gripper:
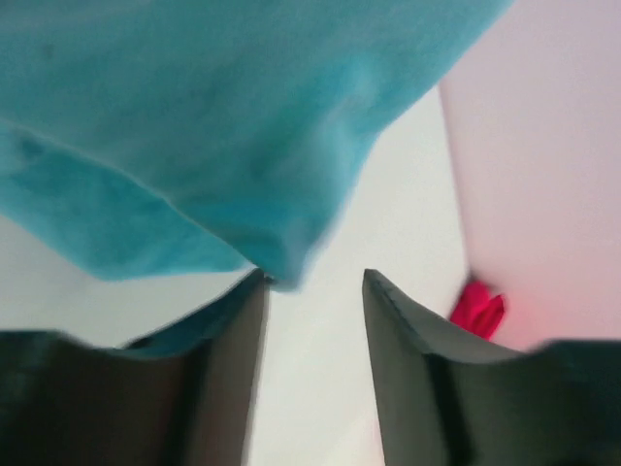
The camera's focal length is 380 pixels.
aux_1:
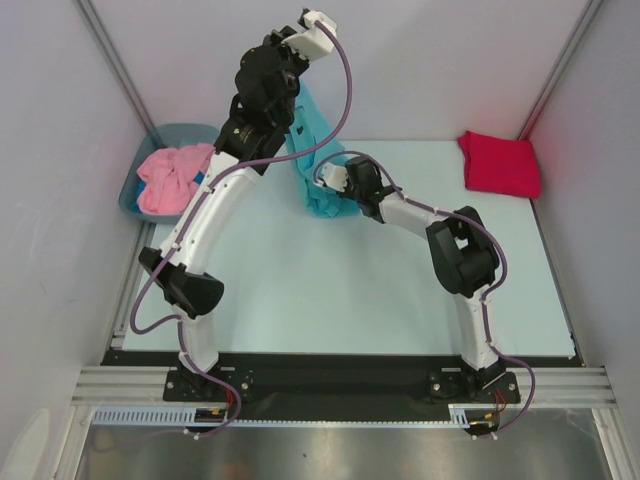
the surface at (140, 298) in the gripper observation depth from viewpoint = 18.6 cm
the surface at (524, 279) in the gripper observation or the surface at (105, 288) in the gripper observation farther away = The surface at (524, 279) in the gripper observation
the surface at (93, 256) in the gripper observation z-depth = 16.3 cm
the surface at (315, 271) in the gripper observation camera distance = 27.8 cm
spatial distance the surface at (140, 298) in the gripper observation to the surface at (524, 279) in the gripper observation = 40.8 cm
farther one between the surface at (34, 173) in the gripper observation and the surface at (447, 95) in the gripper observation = The surface at (447, 95) in the gripper observation
